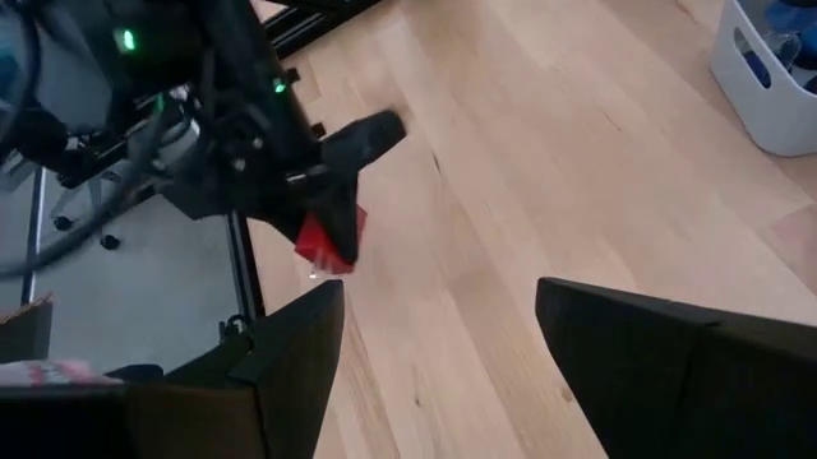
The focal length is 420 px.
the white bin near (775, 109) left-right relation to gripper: right
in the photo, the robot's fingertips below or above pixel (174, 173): below
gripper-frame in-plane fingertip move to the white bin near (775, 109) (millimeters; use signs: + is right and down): (257, -32)
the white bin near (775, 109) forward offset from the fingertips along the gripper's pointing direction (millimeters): 217
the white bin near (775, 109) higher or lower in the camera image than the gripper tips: higher
